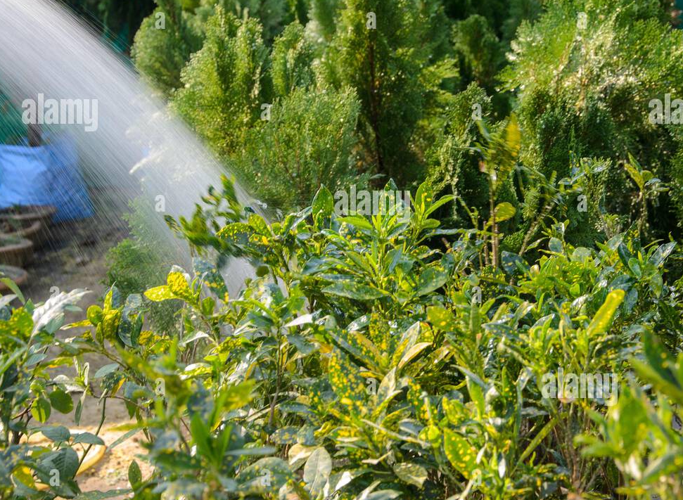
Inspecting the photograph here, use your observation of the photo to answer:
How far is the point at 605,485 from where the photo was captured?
4.82 ft

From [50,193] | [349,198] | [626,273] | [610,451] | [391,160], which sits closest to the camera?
[610,451]

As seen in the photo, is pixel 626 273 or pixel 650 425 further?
pixel 626 273

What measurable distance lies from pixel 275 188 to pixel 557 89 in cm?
106

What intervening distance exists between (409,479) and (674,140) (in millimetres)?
1767

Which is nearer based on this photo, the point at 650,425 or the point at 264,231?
the point at 650,425

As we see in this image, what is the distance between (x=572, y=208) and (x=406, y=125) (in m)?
0.92

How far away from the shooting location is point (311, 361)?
1.53 meters

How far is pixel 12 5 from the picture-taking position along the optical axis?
498 cm

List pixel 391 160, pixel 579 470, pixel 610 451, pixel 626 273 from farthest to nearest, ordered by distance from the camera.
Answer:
pixel 391 160 → pixel 626 273 → pixel 579 470 → pixel 610 451

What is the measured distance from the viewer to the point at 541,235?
2.15 m

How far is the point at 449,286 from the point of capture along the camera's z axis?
155 centimetres

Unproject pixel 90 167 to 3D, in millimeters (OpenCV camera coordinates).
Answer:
(-2394, -787, 7429)

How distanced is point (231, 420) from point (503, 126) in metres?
0.98

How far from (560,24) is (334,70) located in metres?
0.92

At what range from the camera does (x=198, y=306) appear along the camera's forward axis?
1445 millimetres

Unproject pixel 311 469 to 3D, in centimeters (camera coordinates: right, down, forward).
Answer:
(-4, 33, 117)

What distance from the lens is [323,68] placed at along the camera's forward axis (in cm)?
289

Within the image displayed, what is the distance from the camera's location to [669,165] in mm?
2472

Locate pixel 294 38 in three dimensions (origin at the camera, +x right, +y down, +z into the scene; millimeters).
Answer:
(-190, -858, 3112)

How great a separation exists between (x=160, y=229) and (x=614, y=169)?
1530mm

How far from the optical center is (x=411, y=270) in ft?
4.91

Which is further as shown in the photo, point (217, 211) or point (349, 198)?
point (349, 198)
